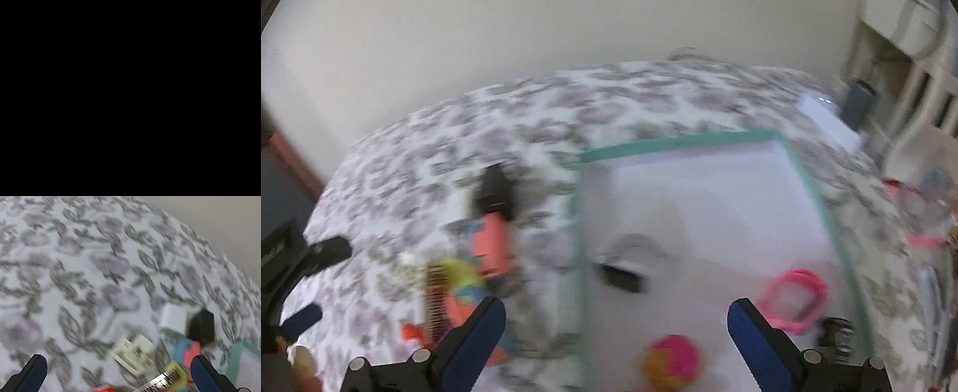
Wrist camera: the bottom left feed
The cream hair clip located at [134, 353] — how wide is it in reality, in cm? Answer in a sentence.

The width across the cream hair clip located at [134, 353] works out to 4.8 centimeters.

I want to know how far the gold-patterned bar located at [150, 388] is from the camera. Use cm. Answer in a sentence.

The camera sees the gold-patterned bar located at [150, 388] at a depth of 17.8 centimeters.

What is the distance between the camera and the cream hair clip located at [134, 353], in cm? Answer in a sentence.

The range from the camera to the cream hair clip located at [134, 353] is 18.7 centimeters.

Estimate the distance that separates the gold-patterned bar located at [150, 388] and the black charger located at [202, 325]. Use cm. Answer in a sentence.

The actual distance between the gold-patterned bar located at [150, 388] and the black charger located at [202, 325] is close to 12.0 centimeters.

